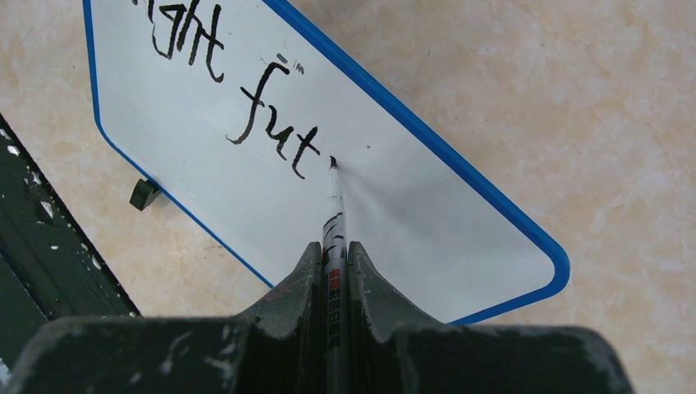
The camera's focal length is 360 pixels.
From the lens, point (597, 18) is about 34 centimeters away.
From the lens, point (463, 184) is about 15 centimeters away.
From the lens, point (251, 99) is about 19 centimeters away.
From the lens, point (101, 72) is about 24 centimeters away.
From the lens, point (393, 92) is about 33 centimeters away.
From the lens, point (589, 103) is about 34 centimeters away.
